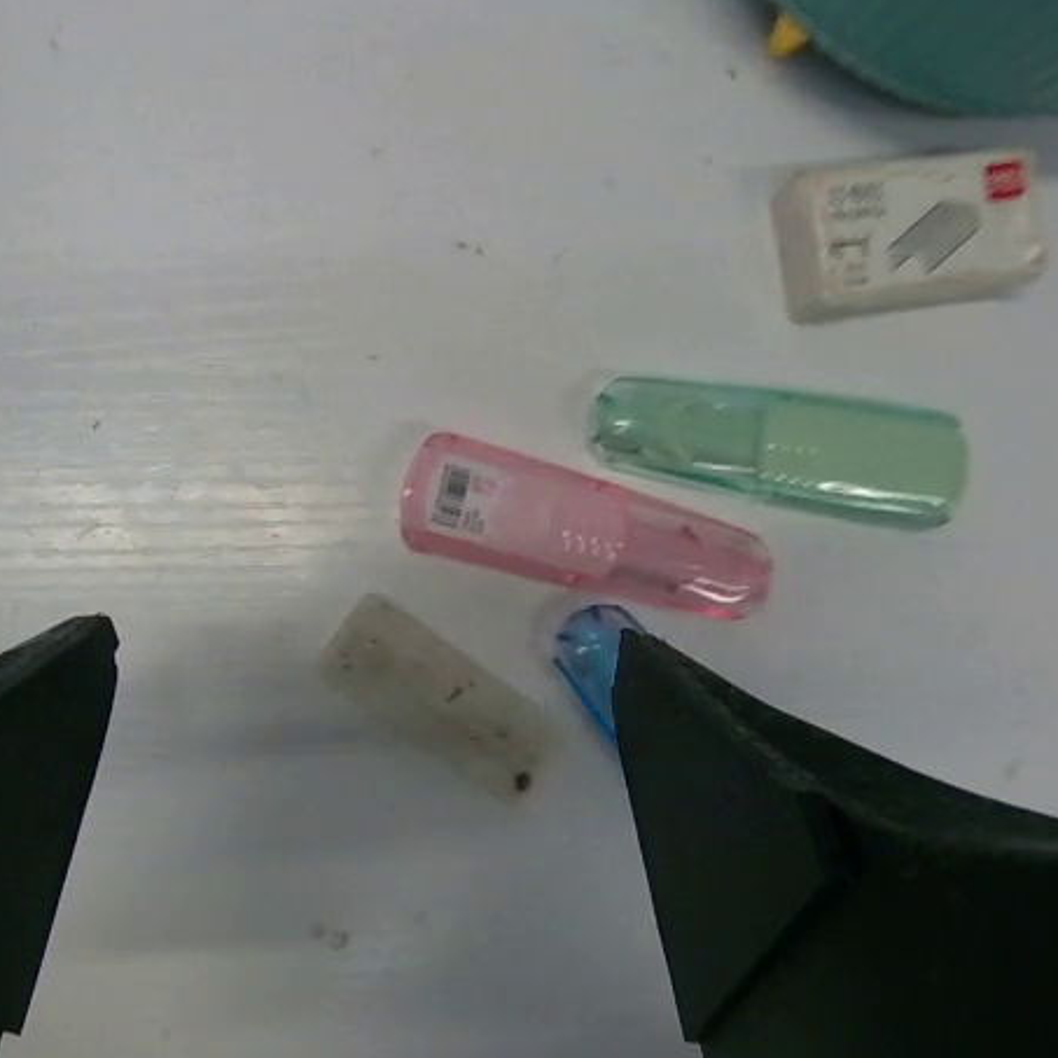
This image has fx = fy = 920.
<question>Tell me if the small white labelled eraser at (879, 234) is wider than 1.5 cm.</question>
<answer>Yes.</answer>
<question>what is distance of the small white labelled eraser at (879, 234) to the camera</question>
<answer>20.2 cm.</answer>
<question>What's the overall length of the small white labelled eraser at (879, 234)?</question>
<answer>5.6 cm.</answer>
